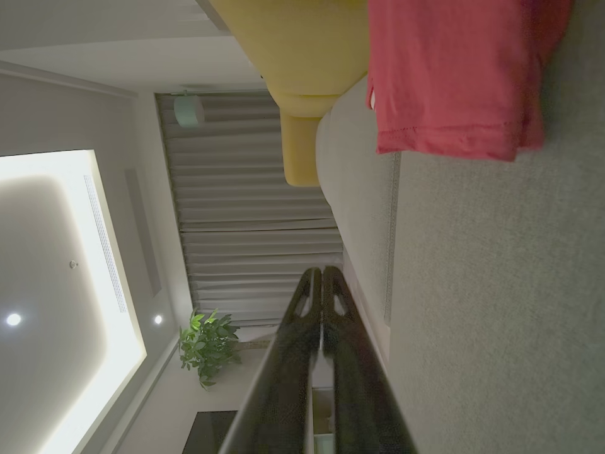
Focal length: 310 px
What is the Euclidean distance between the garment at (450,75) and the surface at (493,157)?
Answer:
About 0.05 metres, straight-line.
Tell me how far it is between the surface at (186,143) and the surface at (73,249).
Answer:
1.61 metres or so.
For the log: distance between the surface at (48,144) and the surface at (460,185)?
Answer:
3.02 metres
